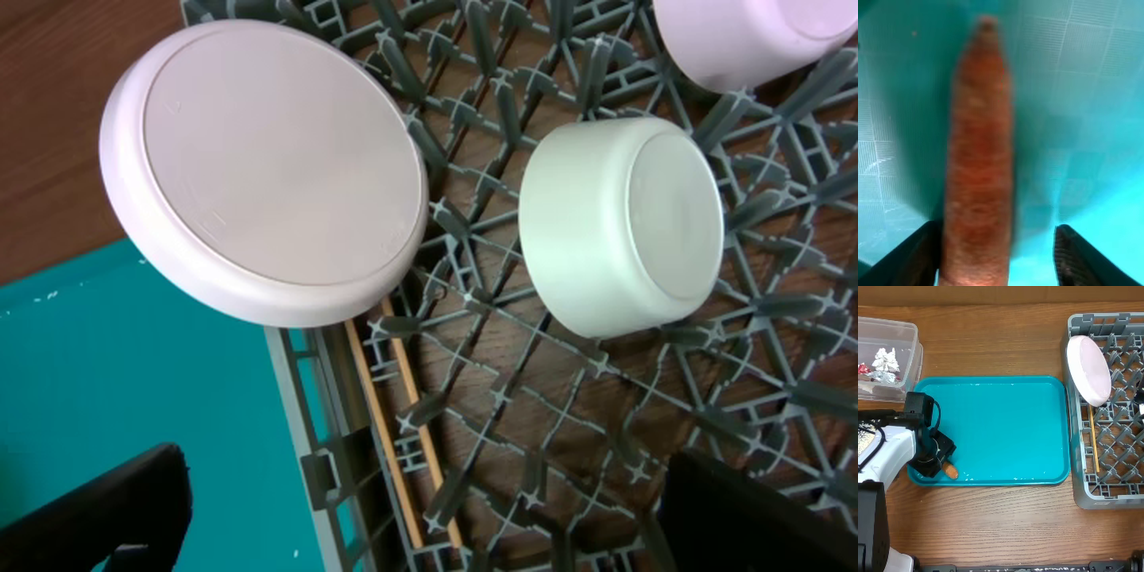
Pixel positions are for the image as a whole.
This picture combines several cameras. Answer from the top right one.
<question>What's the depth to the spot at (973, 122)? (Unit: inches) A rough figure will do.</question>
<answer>Roughly 3 inches.</answer>
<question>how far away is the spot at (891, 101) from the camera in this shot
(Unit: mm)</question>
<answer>About 69 millimetres.</answer>
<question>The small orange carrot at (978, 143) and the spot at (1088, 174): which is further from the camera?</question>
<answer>The spot at (1088, 174) sits farther back.</answer>
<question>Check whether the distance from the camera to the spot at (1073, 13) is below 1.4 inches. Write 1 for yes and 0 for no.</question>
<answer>0</answer>
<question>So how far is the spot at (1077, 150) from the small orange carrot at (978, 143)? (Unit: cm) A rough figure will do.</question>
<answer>Straight line: 4 centimetres.</answer>
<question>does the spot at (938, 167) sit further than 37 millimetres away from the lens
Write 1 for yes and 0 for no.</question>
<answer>1</answer>
